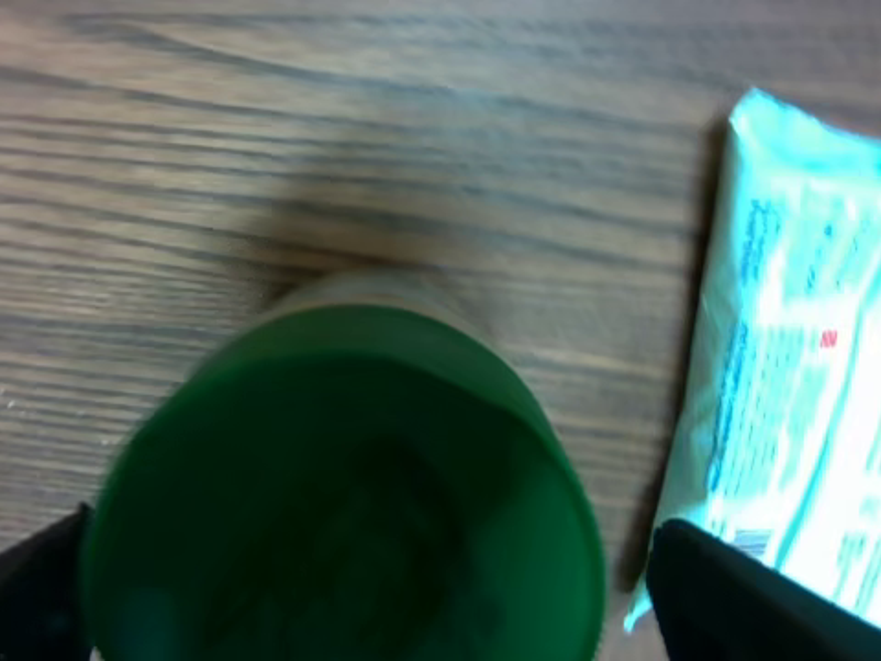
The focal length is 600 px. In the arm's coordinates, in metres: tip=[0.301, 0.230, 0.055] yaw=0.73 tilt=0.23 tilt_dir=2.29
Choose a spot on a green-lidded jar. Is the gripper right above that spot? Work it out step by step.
Green-lidded jar: pixel (345, 515)
Going straight down, the gripper lands at: (383, 414)
Gap right in the picture ≈ -0.005 m
Gap up in the picture ≈ 0.020 m (measured parallel to the ground, though from here the point appears below the landing spot)
Picture right, in the arm's axes = (cos(yaw), sin(yaw)) = (cos(0.73), sin(0.73)) = (0.745, 0.667)
Picture up, in the arm's axes = (-sin(yaw), cos(yaw)) = (-0.667, 0.745)
Move = gap right × picture right + gap up × picture up = -0.005 × (0.745, 0.667) + 0.020 × (-0.667, 0.745) = (-0.017, 0.012) m
New position = tip + move = (0.301, 0.230) + (-0.017, 0.012) = (0.284, 0.242) m
Length of the move = √((-0.017)² + 0.012²) = 0.021 m
Lined up (within 0.02 m)? 0.021 ≥ 0.02, so no
